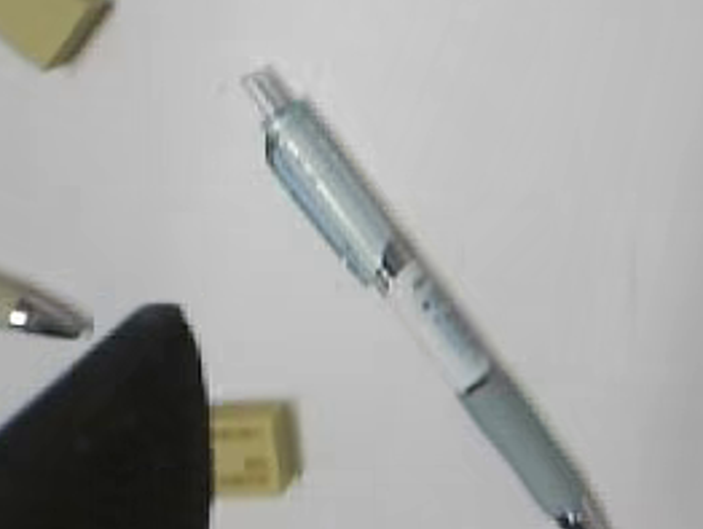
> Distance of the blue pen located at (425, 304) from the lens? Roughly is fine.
13 in
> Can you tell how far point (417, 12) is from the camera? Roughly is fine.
12 in
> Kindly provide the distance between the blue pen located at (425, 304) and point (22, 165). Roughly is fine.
4 in
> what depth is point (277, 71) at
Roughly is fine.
13 in
